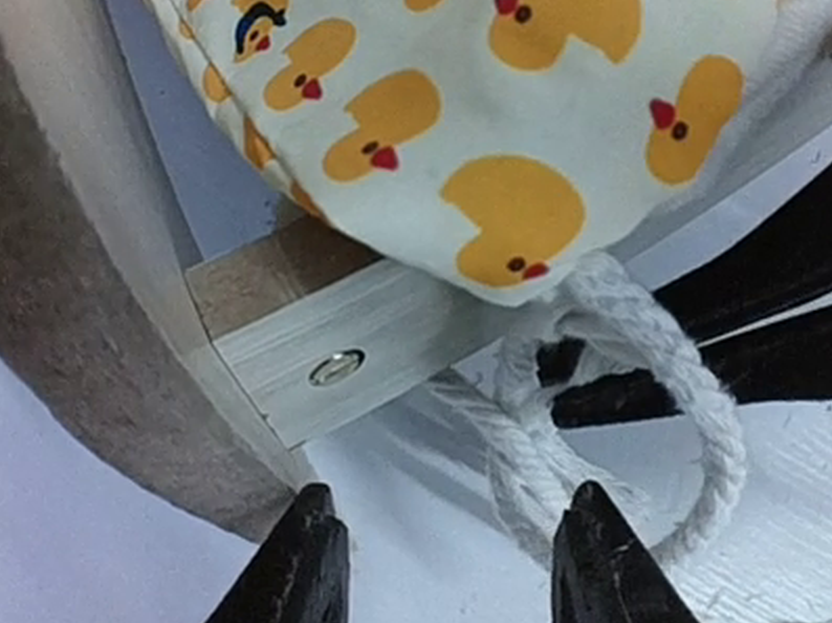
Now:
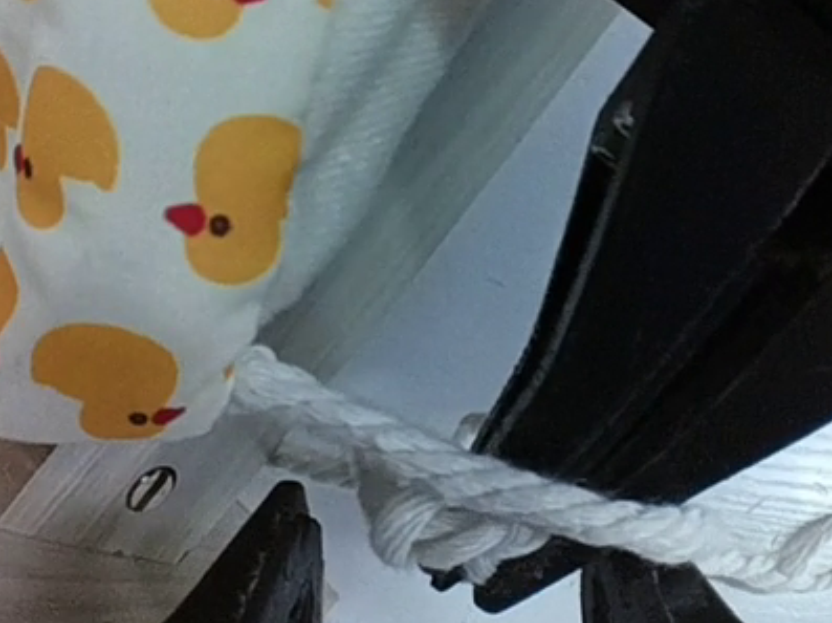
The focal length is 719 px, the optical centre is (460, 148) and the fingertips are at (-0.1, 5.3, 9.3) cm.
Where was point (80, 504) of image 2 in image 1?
[285, 355]
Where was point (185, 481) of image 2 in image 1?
[362, 372]
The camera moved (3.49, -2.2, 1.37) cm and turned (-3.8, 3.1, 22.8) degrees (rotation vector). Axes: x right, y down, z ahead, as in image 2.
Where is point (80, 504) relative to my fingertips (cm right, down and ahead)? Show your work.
Same point in image 1: (285, 355)
Lens distortion: too large to triangulate
Depth by eye ≈ 8.0 cm
Right of the camera ≈ -5.2 cm
Down from the camera ≈ 4.8 cm
Offset = (right, down, depth) − fingertips = (-5.2, 4.8, 8.0) − (-0.1, 5.3, 9.3) = (-5.1, -0.5, -1.3) cm
Is that point where the fingertips would close? no
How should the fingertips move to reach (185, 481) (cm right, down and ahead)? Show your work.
Same point in image 1: (362, 372)
Lens distortion: too large to triangulate
Depth by eye ≈ 9.8 cm
Right of the camera ≈ -4.3 cm
Down from the camera ≈ 5.2 cm
Offset = (right, down, depth) − fingertips = (-4.3, 5.2, 9.8) − (-0.1, 5.3, 9.3) = (-4.2, -0.1, 0.5) cm
Is that point where the fingertips would close? maybe
